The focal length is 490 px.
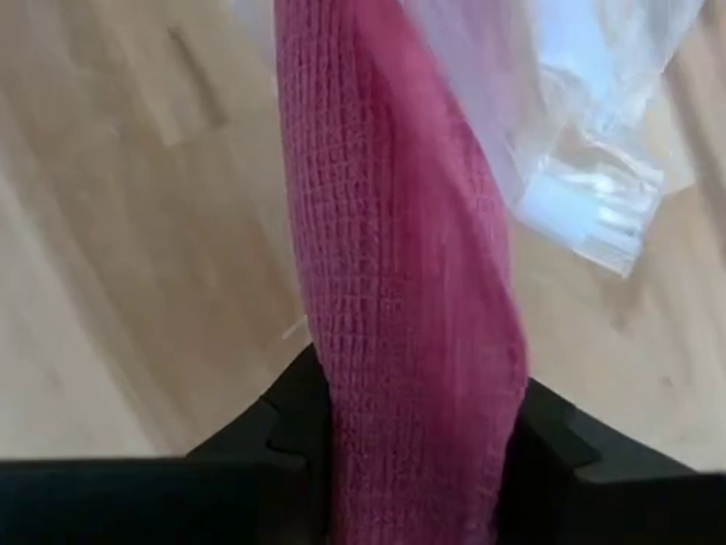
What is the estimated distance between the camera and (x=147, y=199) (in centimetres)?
12.6

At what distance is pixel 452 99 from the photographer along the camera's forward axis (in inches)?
2.82

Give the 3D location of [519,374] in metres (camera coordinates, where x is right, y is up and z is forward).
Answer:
(0.022, -0.015, 0.070)

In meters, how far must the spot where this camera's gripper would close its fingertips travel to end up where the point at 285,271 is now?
0.042

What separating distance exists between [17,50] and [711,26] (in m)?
0.183

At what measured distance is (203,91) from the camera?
125mm

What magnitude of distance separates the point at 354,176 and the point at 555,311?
9.2 cm

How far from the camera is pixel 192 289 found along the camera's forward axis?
129mm

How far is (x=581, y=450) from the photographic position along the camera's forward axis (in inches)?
2.42

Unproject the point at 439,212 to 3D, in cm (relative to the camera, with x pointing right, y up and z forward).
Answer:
(1.1, 0.8, 6.9)

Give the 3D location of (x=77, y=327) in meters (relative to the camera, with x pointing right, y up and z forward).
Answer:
(-0.075, -0.015, 0.127)

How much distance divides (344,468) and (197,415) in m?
0.074

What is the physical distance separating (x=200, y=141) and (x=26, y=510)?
0.348 feet

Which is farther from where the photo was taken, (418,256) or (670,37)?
(670,37)

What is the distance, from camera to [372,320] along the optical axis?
71 mm

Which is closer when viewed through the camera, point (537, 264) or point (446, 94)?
point (446, 94)

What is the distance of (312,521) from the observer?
0.200 feet

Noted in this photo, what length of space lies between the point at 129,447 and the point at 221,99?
96 mm

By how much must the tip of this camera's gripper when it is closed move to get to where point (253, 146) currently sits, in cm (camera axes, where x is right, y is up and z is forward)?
(-3.8, 5.2, 1.8)

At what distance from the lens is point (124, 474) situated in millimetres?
34

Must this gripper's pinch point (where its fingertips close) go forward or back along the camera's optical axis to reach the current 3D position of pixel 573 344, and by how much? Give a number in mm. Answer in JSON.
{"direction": "forward", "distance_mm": 32}

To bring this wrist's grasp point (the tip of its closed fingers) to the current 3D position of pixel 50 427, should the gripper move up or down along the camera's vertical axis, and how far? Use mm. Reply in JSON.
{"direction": "down", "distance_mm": 22}

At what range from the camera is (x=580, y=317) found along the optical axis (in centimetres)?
14.1

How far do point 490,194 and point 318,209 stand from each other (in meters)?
0.026
